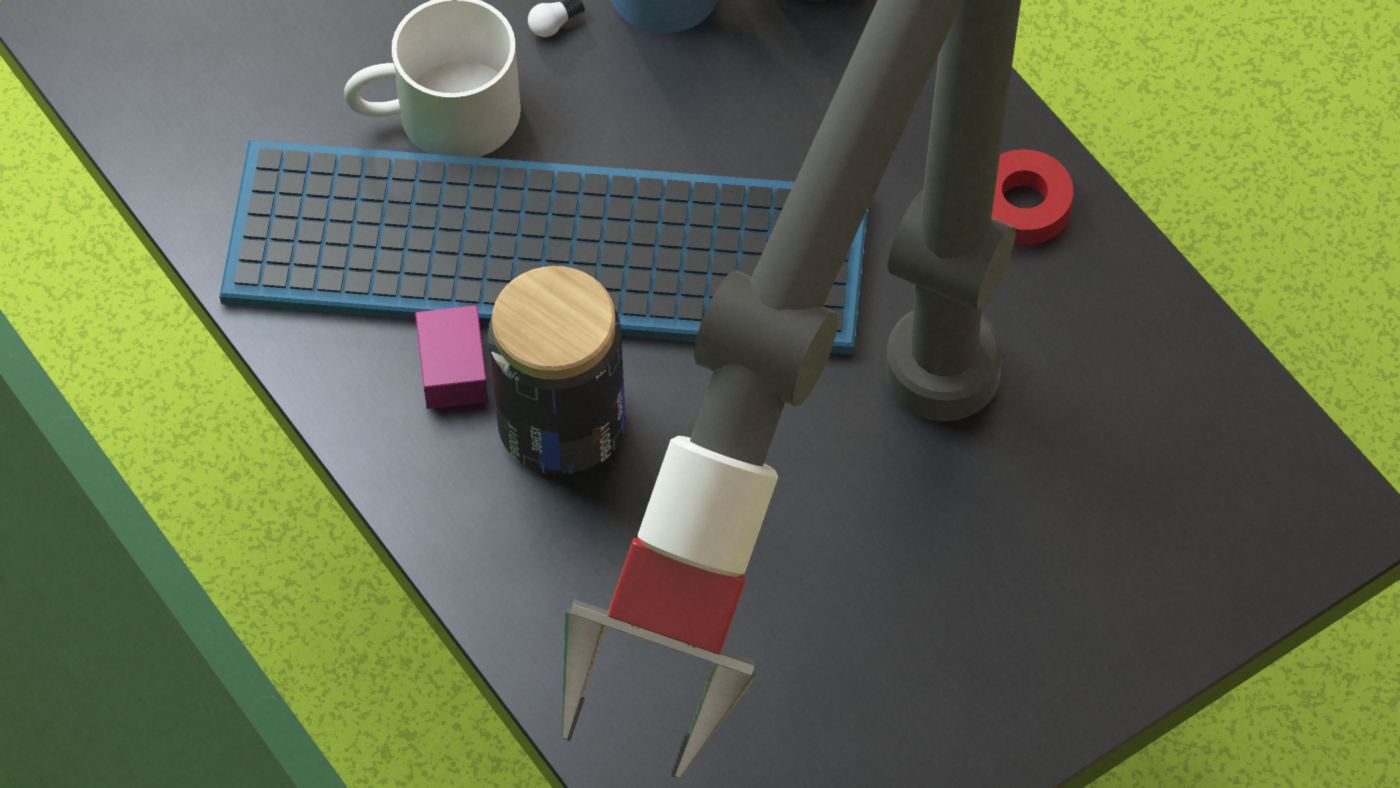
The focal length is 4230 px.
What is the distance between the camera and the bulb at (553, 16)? That's 3.0 m.
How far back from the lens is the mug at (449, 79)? Depth: 3.0 m.
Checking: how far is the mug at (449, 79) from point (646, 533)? I'd say 0.7 m.
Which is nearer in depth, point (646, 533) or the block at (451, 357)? It's point (646, 533).
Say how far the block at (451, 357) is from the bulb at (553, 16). Roughly 0.3 m in a straight line.
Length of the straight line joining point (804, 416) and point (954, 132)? Best guess: 0.3 m.
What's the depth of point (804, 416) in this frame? 2.8 m, roughly.
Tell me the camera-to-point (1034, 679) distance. About 2.7 m from the camera.
